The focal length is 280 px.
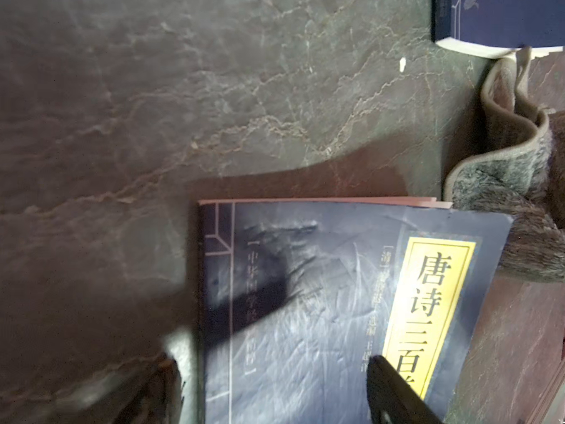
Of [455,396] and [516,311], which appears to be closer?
[455,396]

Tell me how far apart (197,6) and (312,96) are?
0.054 m

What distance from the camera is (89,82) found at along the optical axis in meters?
0.076

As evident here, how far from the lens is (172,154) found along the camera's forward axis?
91 mm

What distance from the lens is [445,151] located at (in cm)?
19.3

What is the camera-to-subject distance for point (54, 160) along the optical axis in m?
0.073

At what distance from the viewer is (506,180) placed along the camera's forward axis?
195 mm

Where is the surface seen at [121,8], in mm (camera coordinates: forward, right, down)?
(78, -46, -54)

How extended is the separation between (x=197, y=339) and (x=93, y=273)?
0.042m

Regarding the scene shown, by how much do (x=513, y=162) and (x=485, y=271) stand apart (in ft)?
0.282

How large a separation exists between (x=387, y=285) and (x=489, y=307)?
223mm

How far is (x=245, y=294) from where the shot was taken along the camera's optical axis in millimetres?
100

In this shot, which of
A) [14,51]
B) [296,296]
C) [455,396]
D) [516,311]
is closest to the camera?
[14,51]

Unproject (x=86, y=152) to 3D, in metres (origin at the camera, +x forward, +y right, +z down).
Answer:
(0.077, -0.055, -0.015)

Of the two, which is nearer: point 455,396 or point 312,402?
point 312,402

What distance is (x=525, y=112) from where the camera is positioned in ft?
0.638

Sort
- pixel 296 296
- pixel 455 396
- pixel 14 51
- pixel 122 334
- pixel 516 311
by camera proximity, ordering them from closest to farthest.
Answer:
pixel 14 51, pixel 122 334, pixel 296 296, pixel 455 396, pixel 516 311

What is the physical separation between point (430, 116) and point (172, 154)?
0.159 metres

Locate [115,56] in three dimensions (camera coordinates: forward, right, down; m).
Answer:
(0.079, -0.048, -0.041)

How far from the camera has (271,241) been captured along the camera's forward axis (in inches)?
3.98

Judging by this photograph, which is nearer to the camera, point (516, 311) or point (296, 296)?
point (296, 296)

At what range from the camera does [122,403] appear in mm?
90

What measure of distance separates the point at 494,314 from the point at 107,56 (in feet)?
1.162
